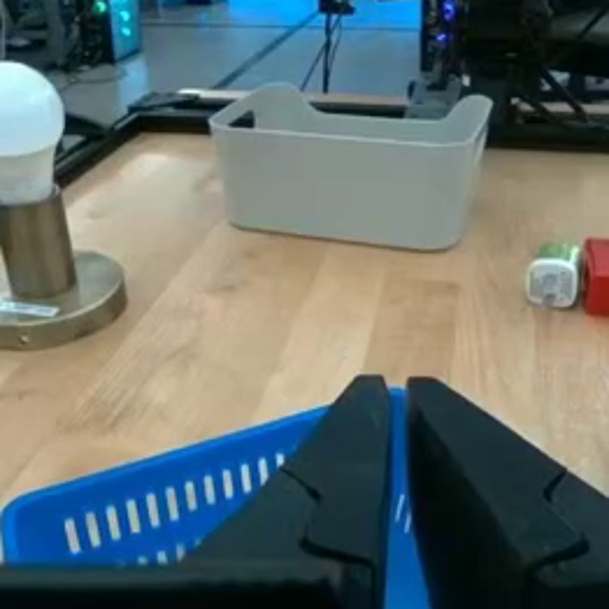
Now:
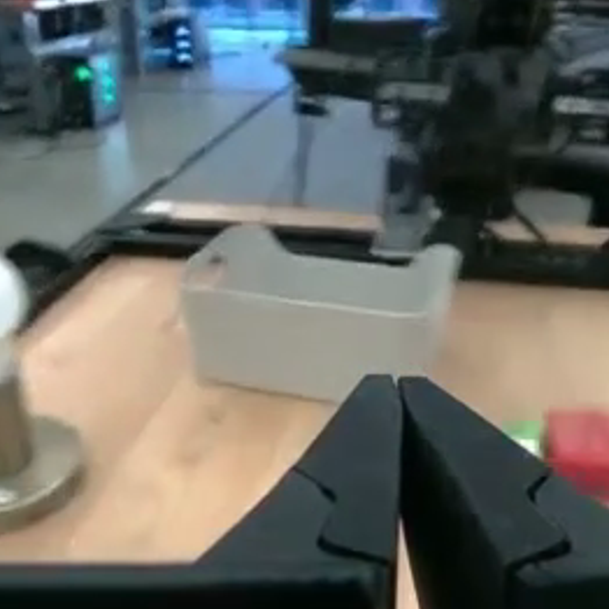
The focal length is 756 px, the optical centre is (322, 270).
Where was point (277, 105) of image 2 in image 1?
[299, 36]
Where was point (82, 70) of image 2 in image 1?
[100, 3]
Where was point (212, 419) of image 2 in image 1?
[248, 256]
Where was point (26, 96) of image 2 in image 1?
[44, 31]
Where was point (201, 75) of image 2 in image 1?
[219, 10]
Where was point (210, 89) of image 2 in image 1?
[229, 23]
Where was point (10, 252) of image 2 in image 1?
hidden
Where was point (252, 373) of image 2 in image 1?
[287, 216]
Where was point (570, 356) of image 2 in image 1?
[605, 207]
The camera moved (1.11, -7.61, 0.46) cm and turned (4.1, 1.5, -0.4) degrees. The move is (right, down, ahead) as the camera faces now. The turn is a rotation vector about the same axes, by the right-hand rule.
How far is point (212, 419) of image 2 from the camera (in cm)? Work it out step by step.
Match in image 1: (248, 256)
Lens distortion: small
Without the rotation = (248, 256) rotated by (-4.1, -1.5, 0.4) degrees = (228, 310)
Parallax in y = 310 − 419 = -109 px
Pixels from centre = 310 − 270 = 40 px
Depth = (focal length × move down − pixels from centre × move ahead) / parallax = (756 × (-7.61) − 40 × 0.46) / (-109) = (-5753.16 − 18.4) / (-109) = -5771.56 / (-109) = 53.0 cm
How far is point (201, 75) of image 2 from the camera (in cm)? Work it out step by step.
Match in image 1: (219, 10)
Lens distortion: small
Without the rotation = (219, 10) rotated by (-4.1, -1.5, 0.4) degrees = (203, 68)
Parallax in y = 68 − 75 = -7 px, too small to triangulate
Estimated depth ≈ 546.9 cm
